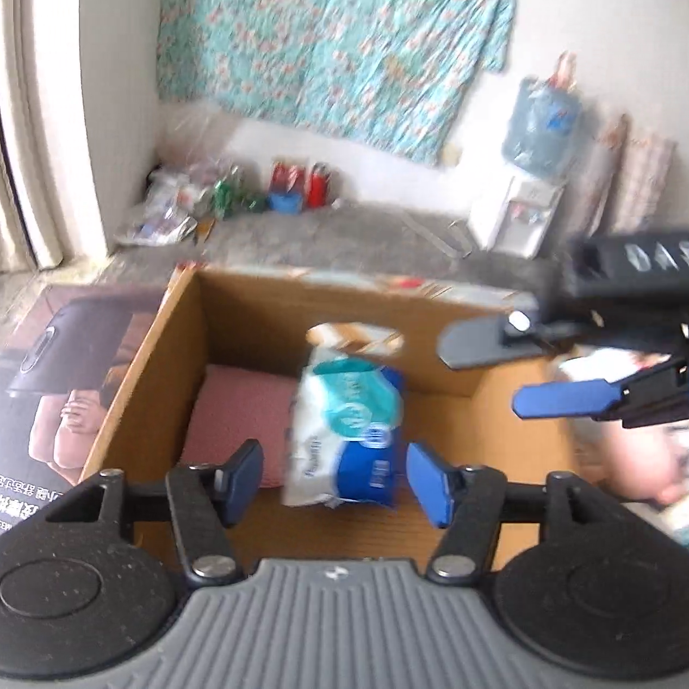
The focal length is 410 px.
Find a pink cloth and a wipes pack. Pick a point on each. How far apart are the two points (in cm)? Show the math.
Pink cloth: pixel (239, 405), depth ≈ 32.4 cm
Wipes pack: pixel (347, 403), depth ≈ 31.9 cm
Gap across the image ≈ 8.8 cm
Depth gap = 32.4 - 31.9 = 0.5 cm
Total distance = √(gap across the image² + depth gap²) = √(8.8² + 0.5²) = 8.8 cm
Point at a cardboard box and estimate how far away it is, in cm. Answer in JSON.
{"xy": [250, 322], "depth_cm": 35.7}
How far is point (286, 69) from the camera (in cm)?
133.6
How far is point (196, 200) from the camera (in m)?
1.502
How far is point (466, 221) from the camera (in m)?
1.767
